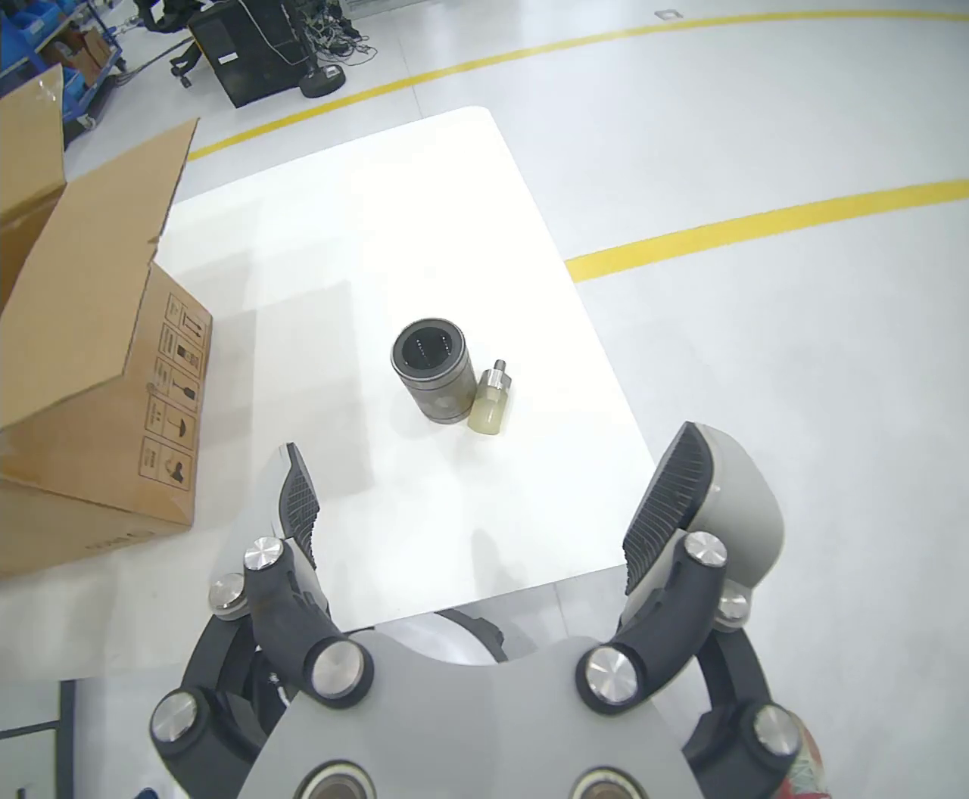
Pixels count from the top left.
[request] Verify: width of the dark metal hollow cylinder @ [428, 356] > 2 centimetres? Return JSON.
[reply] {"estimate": true}
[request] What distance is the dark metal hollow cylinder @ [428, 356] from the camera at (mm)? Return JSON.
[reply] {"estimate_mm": 270}
